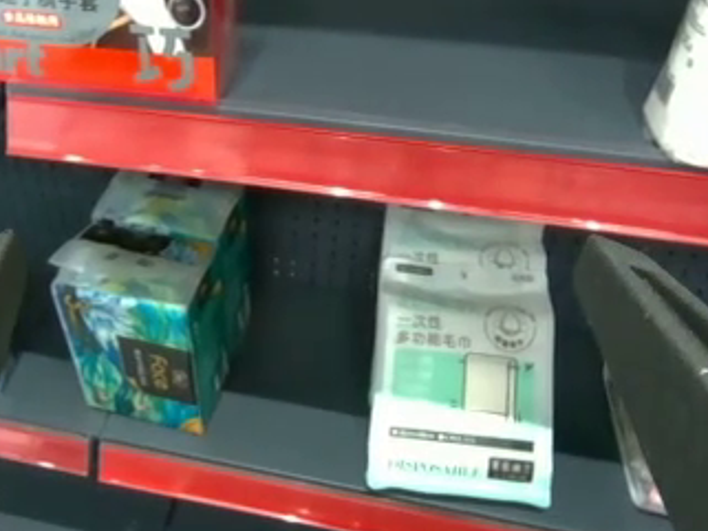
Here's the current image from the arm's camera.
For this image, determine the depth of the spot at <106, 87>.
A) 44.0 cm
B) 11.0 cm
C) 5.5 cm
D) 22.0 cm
A)
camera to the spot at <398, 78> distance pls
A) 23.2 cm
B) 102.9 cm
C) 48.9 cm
C)
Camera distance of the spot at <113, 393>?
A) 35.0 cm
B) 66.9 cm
B)
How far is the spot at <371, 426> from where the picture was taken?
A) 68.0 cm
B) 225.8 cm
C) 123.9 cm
A)
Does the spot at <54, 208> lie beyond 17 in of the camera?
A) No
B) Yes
B)
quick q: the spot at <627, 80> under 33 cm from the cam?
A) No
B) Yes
A)
